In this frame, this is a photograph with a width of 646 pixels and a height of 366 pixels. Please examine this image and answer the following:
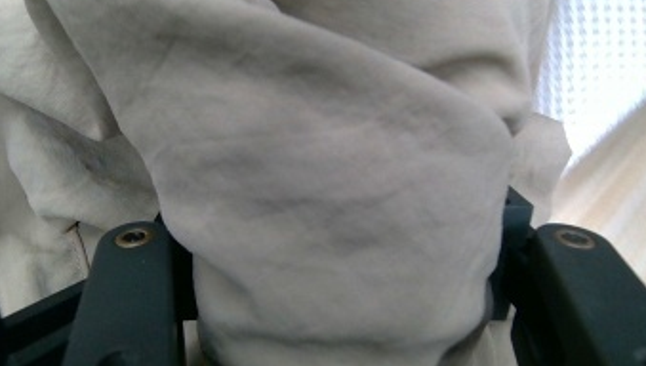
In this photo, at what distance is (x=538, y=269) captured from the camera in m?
0.076

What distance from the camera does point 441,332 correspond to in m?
0.072

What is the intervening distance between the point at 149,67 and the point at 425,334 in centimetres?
6.6

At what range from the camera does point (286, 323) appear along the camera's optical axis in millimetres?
70

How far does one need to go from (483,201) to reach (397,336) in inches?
1.08

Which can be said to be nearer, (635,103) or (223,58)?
(223,58)

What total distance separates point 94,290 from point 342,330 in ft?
0.131

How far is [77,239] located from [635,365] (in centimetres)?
17.0

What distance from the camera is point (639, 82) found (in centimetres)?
22.2

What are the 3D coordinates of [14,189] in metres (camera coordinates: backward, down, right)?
(-0.158, 0.003, -0.123)

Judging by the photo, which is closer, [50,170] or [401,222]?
[401,222]

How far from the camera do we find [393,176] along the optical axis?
67mm

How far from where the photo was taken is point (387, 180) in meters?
0.067

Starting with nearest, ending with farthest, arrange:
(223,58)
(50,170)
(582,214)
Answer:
(223,58) → (50,170) → (582,214)

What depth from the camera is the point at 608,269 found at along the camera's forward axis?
0.070 m

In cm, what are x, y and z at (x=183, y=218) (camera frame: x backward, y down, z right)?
(-7.3, 0.6, -2.5)

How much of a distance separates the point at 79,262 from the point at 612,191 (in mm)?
245

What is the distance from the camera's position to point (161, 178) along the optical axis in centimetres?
7.4

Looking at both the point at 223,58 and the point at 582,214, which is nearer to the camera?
the point at 223,58

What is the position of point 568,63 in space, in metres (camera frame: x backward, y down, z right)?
(-0.218, -0.062, 0.128)

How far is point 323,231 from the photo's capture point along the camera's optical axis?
2.72 inches

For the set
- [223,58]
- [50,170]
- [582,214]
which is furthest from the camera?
[582,214]
